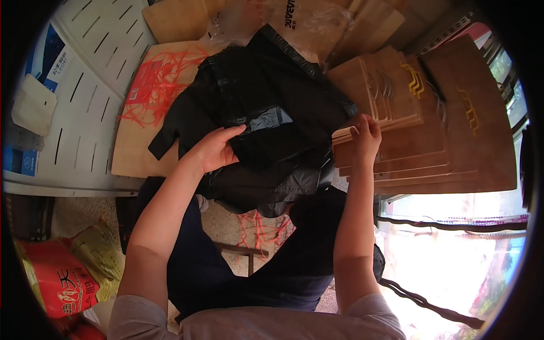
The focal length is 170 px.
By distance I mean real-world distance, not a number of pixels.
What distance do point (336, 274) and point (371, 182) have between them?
0.212 m

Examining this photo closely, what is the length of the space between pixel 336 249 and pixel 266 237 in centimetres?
52.7

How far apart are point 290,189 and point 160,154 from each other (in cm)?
35.0

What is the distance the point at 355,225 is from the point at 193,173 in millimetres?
336

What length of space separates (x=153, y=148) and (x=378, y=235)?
2.773 feet

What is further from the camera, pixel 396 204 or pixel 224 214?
pixel 396 204

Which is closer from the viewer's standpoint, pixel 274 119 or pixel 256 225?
pixel 274 119

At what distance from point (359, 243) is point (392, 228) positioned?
64.0 centimetres

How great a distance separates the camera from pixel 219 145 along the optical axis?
1.016 feet

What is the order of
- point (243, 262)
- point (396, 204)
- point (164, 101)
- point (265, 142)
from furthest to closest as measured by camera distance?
point (396, 204), point (243, 262), point (164, 101), point (265, 142)

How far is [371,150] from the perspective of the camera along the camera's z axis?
0.315 meters

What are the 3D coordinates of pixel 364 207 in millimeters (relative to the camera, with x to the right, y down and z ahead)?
(199, 79, 315)

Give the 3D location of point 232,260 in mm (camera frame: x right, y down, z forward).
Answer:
(-179, 456, 772)

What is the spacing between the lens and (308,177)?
386 millimetres

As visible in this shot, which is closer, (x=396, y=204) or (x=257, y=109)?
(x=257, y=109)

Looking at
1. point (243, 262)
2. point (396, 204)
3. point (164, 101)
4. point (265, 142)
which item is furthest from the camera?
point (396, 204)

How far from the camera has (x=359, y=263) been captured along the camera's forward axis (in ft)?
0.921

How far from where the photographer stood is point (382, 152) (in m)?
0.561

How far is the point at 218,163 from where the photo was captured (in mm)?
334

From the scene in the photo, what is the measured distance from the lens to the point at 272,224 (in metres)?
0.828

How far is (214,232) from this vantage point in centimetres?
76.6

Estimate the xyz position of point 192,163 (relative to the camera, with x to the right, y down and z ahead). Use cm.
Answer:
(-13.5, -1.0, 28.9)

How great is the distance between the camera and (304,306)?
35.3cm
